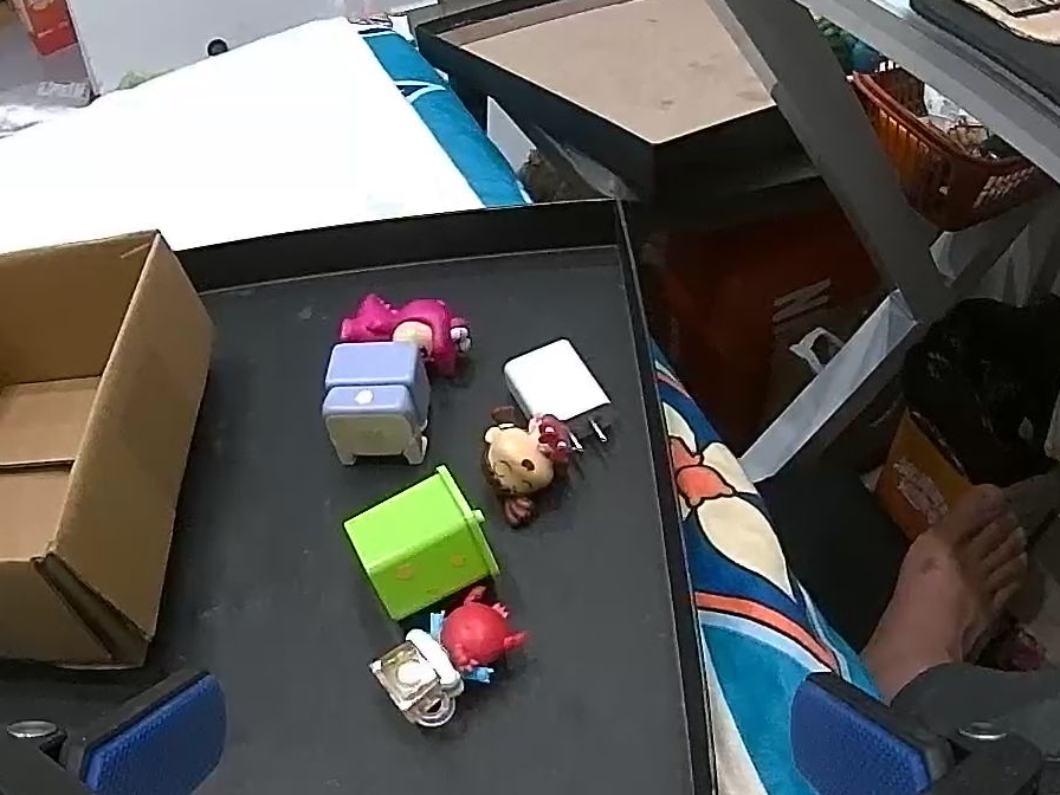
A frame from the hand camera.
the green cube grasp width (centimetres) = 5.2
the small doll at x=529, y=454–the black tray at x=582, y=748 distance (centimetres) = 13.3
